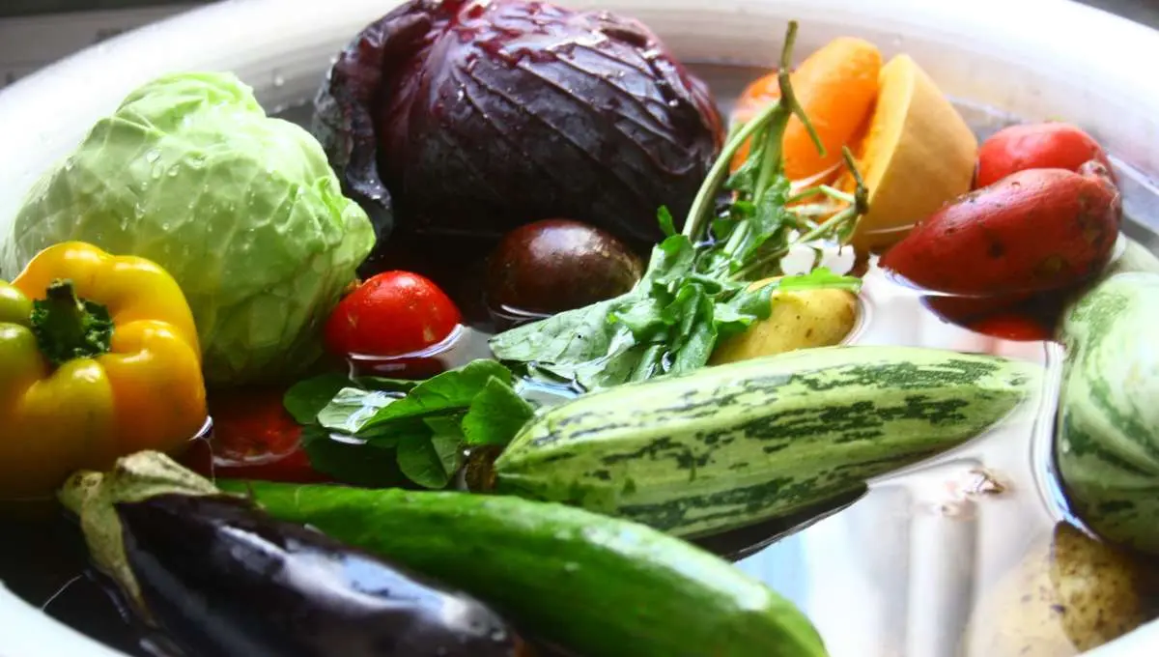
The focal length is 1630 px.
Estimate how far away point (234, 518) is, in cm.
52.5
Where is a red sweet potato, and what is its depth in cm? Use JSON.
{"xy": [1015, 236], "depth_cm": 68.4}
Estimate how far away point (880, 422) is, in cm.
59.2
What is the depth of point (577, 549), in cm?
52.7
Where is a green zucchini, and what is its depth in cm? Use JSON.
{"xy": [758, 435], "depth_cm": 57.6}
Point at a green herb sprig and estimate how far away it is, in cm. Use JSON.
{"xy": [699, 269], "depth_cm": 69.1}
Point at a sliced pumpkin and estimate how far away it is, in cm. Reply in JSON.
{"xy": [911, 155], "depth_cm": 73.5}
